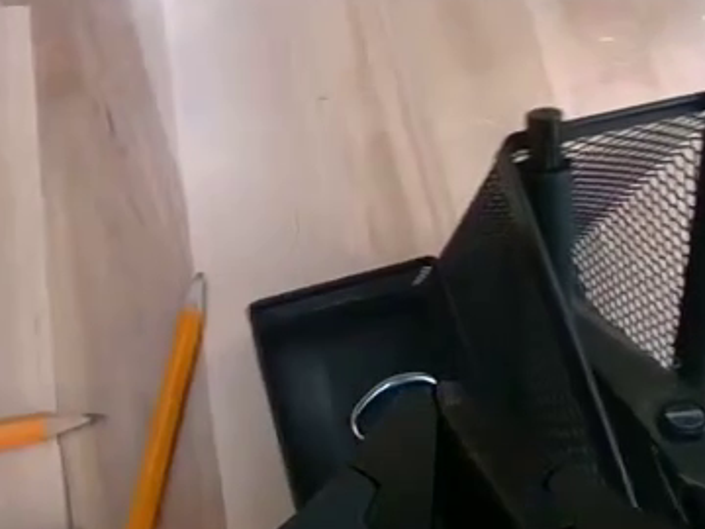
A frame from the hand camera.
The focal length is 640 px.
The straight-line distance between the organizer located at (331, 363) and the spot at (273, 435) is 0.028 meters.
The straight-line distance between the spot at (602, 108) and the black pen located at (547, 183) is 0.146 meters.
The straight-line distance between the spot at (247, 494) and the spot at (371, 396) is 0.046 meters.
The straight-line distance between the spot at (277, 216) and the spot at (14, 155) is 0.087 meters.
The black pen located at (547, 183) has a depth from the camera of 0.109 meters.
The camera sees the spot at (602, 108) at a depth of 0.235 meters.
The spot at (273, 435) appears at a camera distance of 0.190 meters.
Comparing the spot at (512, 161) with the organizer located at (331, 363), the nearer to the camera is the spot at (512, 161).
